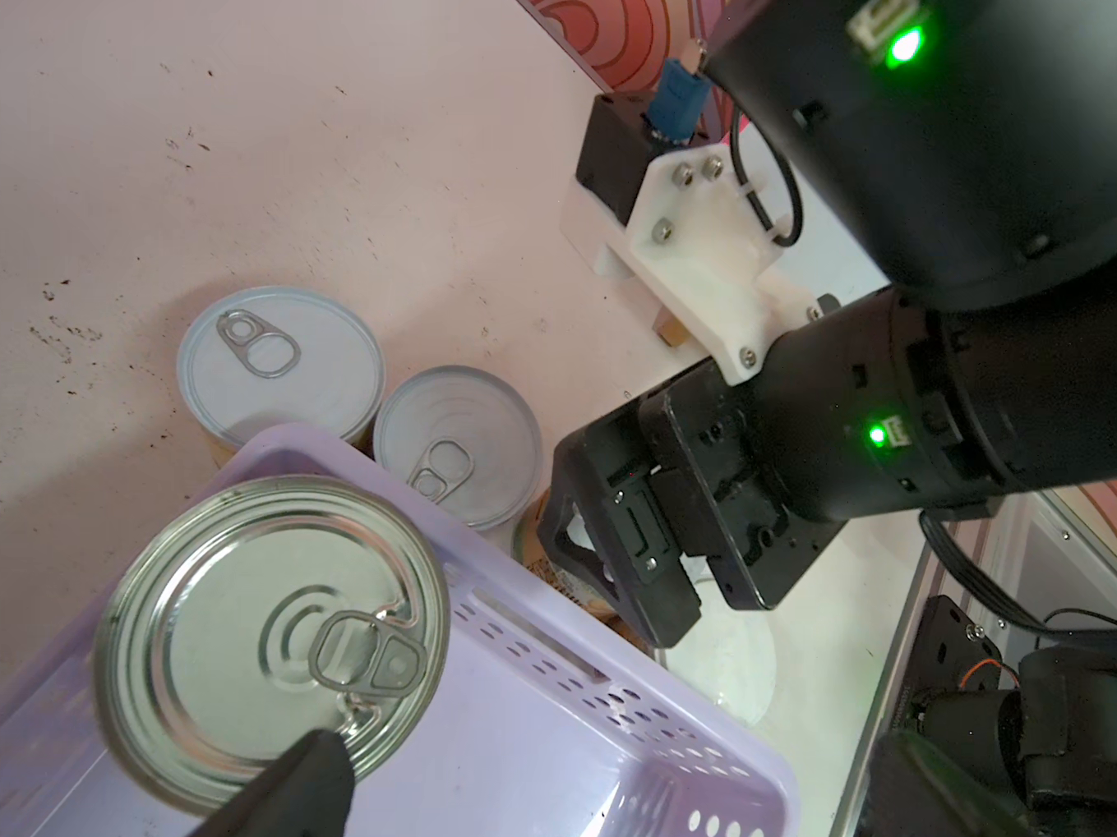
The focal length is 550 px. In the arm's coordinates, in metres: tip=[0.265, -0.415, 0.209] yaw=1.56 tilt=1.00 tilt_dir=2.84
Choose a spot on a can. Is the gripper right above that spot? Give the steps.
Can: pixel (274, 622)
Spot straight below the gripper: (438, 753)
Gap right in the picture: about -0.065 m
Gap up in the picture: about 0.031 m
Picture right, in the arm's axes = (cos(yaw), sin(yaw)) = (cos(1.56), sin(1.56)) = (0.011, 1.000)
Picture up, in the arm's axes = (-sin(yaw), cos(yaw)) = (-1.000, 0.011)
Move = gap right * picture right + gap up * picture up = -0.065 * (0.011, 1.000) + 0.031 * (-1.000, 0.011) = (-0.032, -0.065) m
New position = tip + move = (0.265, -0.415) + (-0.032, -0.065) = (0.233, -0.480) m
Length of the move = sqrt((-0.032)^2 + (-0.065)^2) = 0.072 m
Lined up (within 0.02 m)? 0.072 >= 0.02, so no
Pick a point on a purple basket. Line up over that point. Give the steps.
Purple basket: pixel (575, 814)
Spot straight below the gripper: (438, 753)
Gap right in the picture: about 0.068 m
Gap up in the picture: about -0.025 m
Picture right, in the arm's axes = (cos(yaw), sin(yaw)) = (cos(1.56), sin(1.56)) = (0.011, 1.000)
Picture up, in the arm's axes = (-sin(yaw), cos(yaw)) = (-1.000, 0.011)
Move = gap right * picture right + gap up * picture up = 0.068 * (0.011, 1.000) + (-0.025) * (-1.000, 0.011) = (0.026, 0.068) m
New position = tip + move = (0.265, -0.415) + (0.026, 0.068) = (0.291, -0.347) m
Length of the move = sqrt(0.026^2 + 0.068^2) = 0.073 m
Lined up before the move (within 0.02 m)? 0.073 >= 0.02, so no
